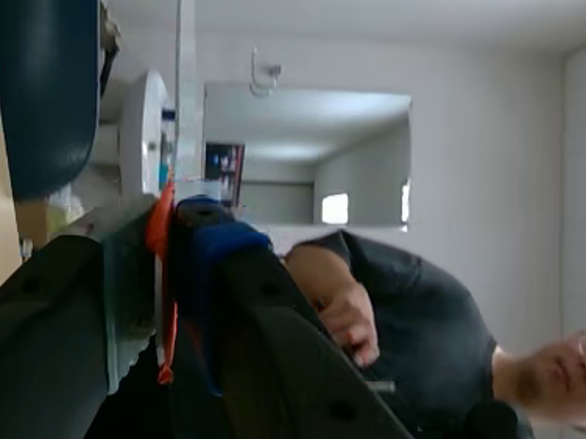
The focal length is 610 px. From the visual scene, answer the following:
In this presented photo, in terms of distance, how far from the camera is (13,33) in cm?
50.6

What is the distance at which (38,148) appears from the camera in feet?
1.872

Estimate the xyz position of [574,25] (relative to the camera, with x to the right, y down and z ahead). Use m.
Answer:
(1.100, -0.765, 2.486)

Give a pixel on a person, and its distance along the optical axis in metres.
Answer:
(405, 326), 1.078 metres

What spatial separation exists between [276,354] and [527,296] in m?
2.873

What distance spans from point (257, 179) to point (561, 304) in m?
1.442

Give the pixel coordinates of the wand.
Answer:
(183, 66)

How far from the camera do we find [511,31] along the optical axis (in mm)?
2577

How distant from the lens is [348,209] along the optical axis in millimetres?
2955

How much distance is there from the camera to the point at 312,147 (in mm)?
2984

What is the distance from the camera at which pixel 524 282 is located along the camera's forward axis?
2750 millimetres

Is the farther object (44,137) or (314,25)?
(314,25)

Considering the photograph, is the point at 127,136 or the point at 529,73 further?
the point at 529,73

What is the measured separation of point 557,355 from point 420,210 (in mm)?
1688

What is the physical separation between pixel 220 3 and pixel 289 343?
2463 mm

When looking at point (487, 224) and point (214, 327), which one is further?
point (487, 224)

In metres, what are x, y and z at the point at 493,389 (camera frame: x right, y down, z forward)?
(0.344, 0.296, 1.104)

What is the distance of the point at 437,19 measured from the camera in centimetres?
246.6

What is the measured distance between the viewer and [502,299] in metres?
2.740
